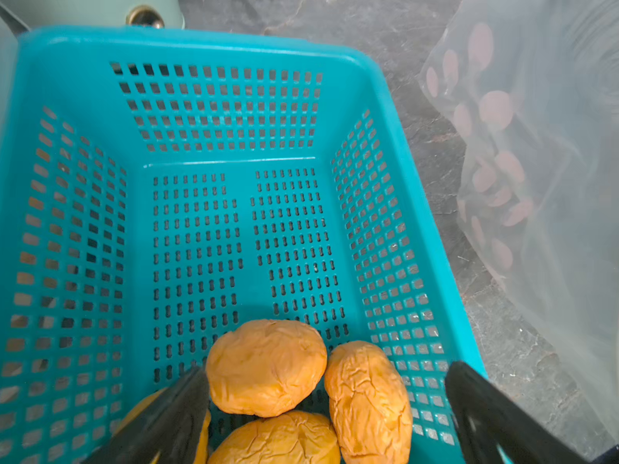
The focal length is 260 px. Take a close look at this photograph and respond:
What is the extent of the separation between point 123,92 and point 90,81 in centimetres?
2.0

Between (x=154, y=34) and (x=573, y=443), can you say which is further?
(x=573, y=443)

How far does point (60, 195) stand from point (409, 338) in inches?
10.40

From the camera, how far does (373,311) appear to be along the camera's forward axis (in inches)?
9.29

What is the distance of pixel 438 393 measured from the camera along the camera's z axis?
17.3 cm

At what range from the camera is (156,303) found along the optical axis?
0.758 feet

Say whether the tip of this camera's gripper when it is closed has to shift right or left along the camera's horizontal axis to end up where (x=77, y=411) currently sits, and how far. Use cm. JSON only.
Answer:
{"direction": "left", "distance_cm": 14.5}

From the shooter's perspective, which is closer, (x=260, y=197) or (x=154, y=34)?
(x=154, y=34)

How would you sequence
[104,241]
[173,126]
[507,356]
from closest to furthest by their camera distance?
[104,241]
[173,126]
[507,356]

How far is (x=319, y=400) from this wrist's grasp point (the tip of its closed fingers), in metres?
0.156

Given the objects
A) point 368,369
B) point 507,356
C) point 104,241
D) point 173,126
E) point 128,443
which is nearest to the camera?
point 128,443

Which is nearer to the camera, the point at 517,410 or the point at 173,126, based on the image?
the point at 517,410

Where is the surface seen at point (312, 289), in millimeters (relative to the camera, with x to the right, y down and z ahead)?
(4, 53, 257)

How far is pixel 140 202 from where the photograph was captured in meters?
0.254

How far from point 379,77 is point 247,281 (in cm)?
21.2

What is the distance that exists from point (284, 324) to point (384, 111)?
182 millimetres

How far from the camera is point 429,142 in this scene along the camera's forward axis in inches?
14.20

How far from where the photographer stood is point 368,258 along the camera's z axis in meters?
0.238

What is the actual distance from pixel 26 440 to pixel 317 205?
0.814 feet

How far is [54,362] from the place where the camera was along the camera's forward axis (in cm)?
15.7

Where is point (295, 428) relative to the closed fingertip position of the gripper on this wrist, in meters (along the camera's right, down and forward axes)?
(-0.015, 0.075, 0.084)

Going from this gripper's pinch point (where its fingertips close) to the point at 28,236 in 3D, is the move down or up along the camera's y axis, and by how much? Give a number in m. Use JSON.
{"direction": "up", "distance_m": 0.048}

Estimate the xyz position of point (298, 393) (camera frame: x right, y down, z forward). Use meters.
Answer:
(-0.007, 0.108, 0.186)

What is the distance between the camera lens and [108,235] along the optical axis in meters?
0.218

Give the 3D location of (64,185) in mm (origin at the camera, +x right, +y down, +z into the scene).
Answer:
(-168, -30, 190)

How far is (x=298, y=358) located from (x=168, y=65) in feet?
0.749

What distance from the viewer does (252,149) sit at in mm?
283
